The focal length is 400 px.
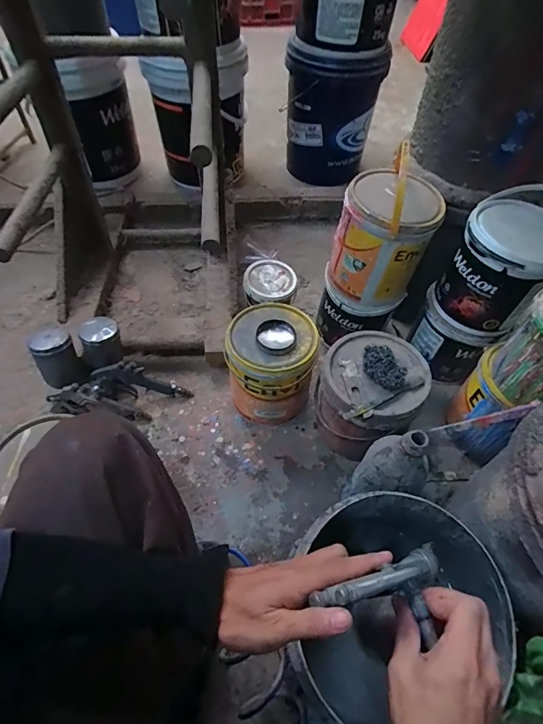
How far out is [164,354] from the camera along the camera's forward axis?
0.997 m

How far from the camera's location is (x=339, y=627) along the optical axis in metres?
0.290

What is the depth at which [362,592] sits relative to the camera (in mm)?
301

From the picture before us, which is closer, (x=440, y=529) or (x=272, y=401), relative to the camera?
(x=440, y=529)

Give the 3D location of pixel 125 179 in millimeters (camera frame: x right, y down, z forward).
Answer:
(-543, -677, 1491)

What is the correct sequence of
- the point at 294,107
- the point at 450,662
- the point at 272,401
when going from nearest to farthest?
the point at 450,662 < the point at 272,401 < the point at 294,107

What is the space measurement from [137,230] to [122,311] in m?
0.352

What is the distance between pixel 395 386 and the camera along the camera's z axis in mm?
685

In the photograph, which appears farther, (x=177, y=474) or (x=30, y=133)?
(x=30, y=133)

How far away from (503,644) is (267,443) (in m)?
0.514

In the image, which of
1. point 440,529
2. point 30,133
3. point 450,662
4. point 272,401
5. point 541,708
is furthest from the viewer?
point 30,133

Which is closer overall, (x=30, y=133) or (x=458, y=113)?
(x=458, y=113)

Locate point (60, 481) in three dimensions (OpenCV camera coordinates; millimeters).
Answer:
(-210, 119, 400)

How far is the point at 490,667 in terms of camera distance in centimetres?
28.5

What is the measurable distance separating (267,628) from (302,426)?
59.8 cm

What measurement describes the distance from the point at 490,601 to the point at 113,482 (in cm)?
46.6

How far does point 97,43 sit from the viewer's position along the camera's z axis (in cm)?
75.9

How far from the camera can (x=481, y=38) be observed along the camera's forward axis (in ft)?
2.003

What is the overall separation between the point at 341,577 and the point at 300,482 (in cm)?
50.0

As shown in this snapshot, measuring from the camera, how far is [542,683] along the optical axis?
0.413m

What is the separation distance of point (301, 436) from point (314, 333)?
0.234 meters

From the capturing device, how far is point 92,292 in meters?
1.044

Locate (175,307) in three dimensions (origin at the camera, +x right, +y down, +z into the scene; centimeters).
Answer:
(-26.3, -15.0, 109.7)
